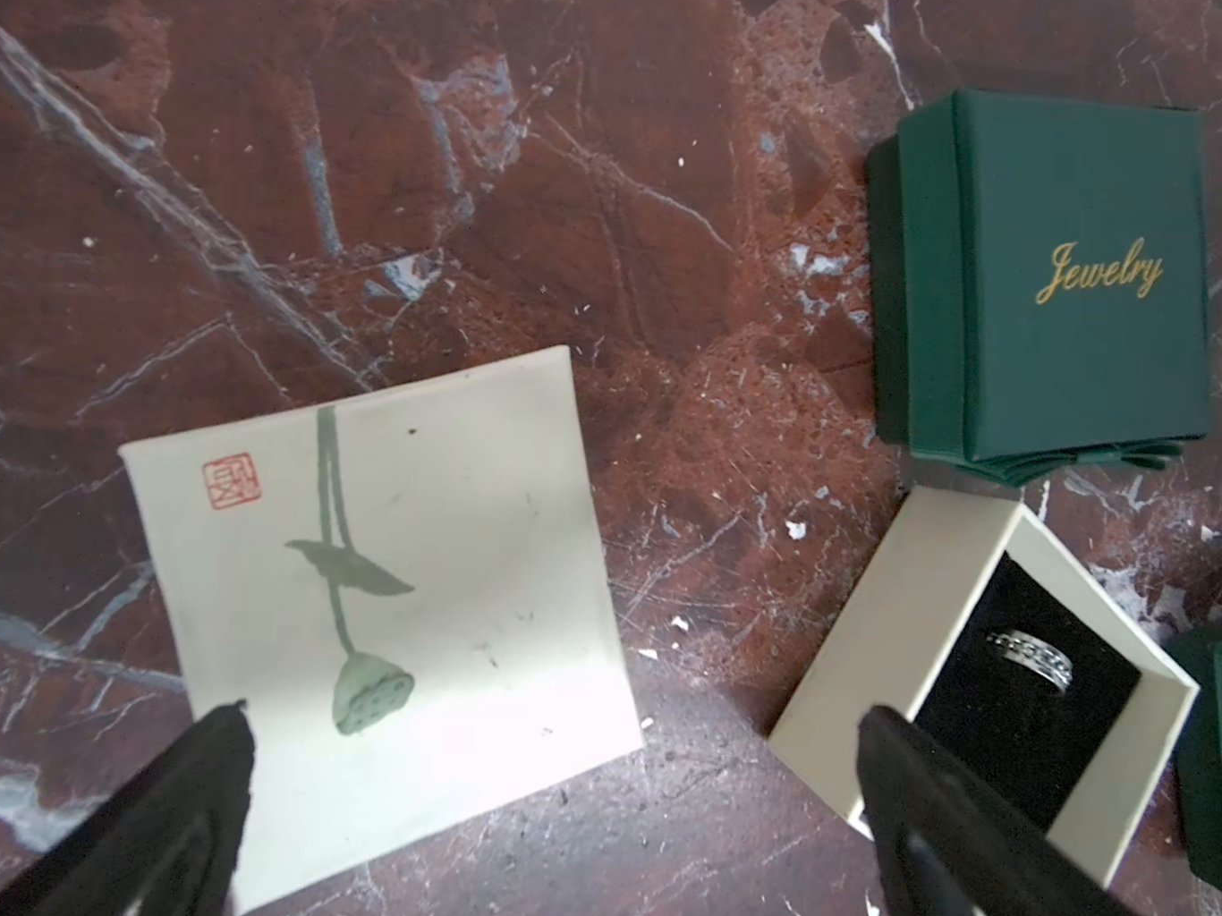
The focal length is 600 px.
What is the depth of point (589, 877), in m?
0.16
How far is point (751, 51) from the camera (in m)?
0.17
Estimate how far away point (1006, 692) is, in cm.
16.5
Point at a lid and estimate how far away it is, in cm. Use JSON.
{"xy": [393, 611], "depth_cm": 12.3}
